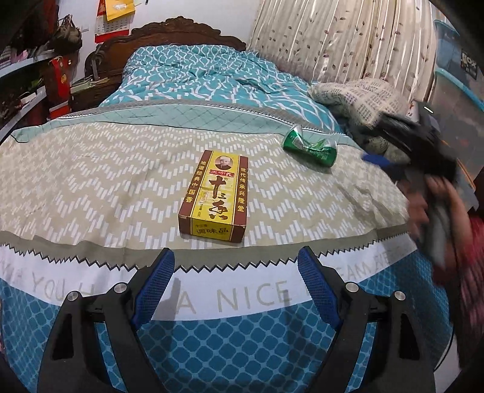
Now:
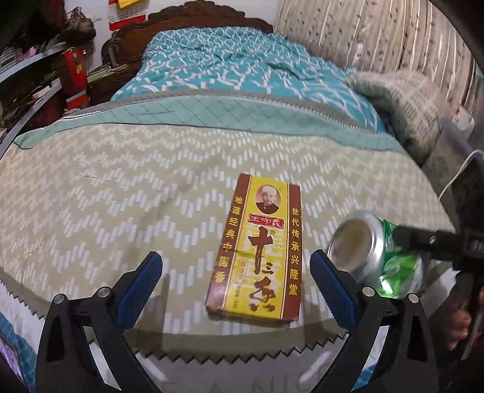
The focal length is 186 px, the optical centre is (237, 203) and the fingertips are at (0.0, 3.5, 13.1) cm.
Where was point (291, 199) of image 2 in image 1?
[240, 163]
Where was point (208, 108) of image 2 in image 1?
[183, 114]
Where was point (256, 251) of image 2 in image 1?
[214, 187]
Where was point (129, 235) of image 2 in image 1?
[124, 187]
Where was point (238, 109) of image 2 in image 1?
[207, 114]
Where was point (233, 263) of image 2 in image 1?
[198, 192]
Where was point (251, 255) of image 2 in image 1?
[210, 189]
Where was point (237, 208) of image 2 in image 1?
[201, 166]
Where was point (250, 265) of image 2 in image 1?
[209, 194]
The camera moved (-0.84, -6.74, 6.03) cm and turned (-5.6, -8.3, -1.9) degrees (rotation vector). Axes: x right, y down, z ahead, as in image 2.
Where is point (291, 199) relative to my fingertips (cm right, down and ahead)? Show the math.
Same point in image 1: (240, 163)
Lens distortion: small
With the camera's turn undone = (240, 163) rotated by (5.6, 8.3, 1.9) degrees = (269, 143)
Shift in y = 143 - 199 = -56 px
Pixels from centre = 143 - 203 = -60 px
Depth = (focal length × move down - pixels from centre × move ahead) / shift = (186 × (-6.74) - (-60) × 6.03) / (-56) = (-1253.64 - (-361.8)) / (-56) = -891.84 / (-56) = 15.9 cm
Right of the camera = (x - centre x) × depth / focal length = (291 - 237) × 15.9 / 186 = 4.6 cm
Down from the camera = (y - centre y) × depth / focal length = (199 - 203) × 15.9 / 186 = -0.3 cm
From the fingertips = (right, down, depth) - fingertips = (4.6, -0.3, 15.9) - (0.0, 3.5, 13.1) = (4.6, -3.8, 2.8) cm
Would the fingertips close on that exact spot? no
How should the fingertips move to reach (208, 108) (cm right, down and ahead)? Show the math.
Same point in image 1: (183, 114)
Lens distortion: too large to triangulate
Depth ≈ 29.3 cm
Right of the camera ≈ -5.1 cm
Down from the camera ≈ -16.5 cm
From the fingertips = (right, down, depth) - fingertips = (-5.1, -16.5, 29.3) - (0.0, 3.5, 13.1) = (-5.1, -20.0, 16.2) cm
Would the fingertips close on that exact spot? no
